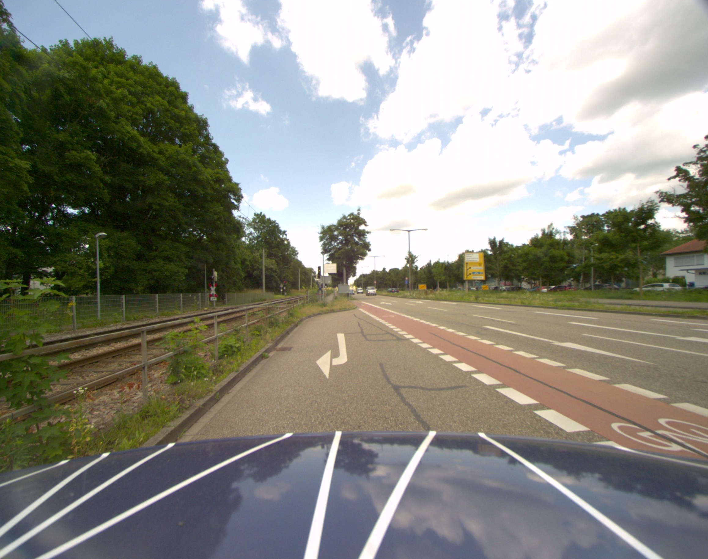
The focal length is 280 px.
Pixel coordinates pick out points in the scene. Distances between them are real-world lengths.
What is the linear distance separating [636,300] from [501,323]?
20.7 metres

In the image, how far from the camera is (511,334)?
363 inches

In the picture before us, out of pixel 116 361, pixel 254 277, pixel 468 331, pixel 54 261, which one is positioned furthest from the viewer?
pixel 254 277

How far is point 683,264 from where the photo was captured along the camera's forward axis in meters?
47.2

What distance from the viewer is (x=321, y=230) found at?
41.5 metres

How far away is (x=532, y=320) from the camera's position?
1217 cm

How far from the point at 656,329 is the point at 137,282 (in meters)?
25.9

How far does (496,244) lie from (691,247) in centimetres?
3070

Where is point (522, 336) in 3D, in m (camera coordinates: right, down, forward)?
(5.18, 1.76, 8.80)

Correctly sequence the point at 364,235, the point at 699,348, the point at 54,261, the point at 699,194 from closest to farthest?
the point at 699,348, the point at 54,261, the point at 699,194, the point at 364,235

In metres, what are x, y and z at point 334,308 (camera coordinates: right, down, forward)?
(-1.37, 2.04, 19.29)

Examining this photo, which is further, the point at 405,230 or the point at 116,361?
the point at 405,230

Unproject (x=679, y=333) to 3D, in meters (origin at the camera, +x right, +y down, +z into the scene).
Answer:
(9.44, 1.59, 8.56)

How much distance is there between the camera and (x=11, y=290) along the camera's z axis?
15327 mm

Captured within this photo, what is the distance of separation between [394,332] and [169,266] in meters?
17.7

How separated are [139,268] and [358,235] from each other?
2727 cm

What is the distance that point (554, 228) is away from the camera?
4549cm

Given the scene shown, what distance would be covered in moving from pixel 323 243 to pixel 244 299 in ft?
46.5

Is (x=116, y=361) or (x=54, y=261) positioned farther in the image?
(x=54, y=261)

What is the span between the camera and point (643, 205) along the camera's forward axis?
936 inches

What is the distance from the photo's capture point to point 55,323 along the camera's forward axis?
508 inches

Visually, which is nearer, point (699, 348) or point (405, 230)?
point (699, 348)

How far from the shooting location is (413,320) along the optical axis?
13458 millimetres
